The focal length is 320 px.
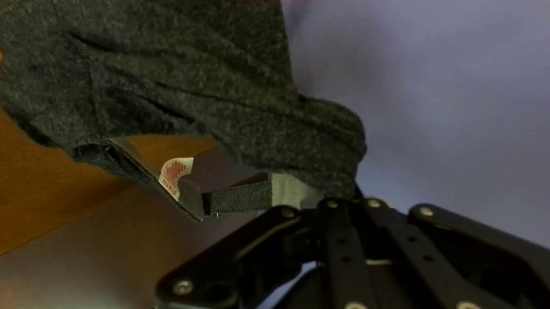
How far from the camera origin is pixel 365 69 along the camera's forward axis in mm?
356

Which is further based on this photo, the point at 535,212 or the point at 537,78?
the point at 535,212

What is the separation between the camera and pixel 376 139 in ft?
1.248

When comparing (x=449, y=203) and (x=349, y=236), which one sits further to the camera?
(x=449, y=203)

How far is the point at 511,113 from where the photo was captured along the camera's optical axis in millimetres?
285

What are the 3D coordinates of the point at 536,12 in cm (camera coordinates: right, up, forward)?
(20.4, 11.4, 24.9)

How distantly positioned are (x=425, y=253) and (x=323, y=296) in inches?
1.32

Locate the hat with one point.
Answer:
[180, 85]

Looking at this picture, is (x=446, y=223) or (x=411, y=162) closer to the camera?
(x=446, y=223)

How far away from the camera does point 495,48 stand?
0.903 ft

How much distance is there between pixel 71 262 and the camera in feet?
0.736

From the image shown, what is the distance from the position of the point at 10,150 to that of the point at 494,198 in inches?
17.28

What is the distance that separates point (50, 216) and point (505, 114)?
1.242ft

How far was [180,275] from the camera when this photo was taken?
0.089 metres

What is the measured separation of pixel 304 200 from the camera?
0.138 m

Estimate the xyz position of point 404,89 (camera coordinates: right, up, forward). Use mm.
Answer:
(136, 72, 336)

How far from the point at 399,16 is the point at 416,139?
0.131 meters

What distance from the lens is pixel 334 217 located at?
0.117 metres
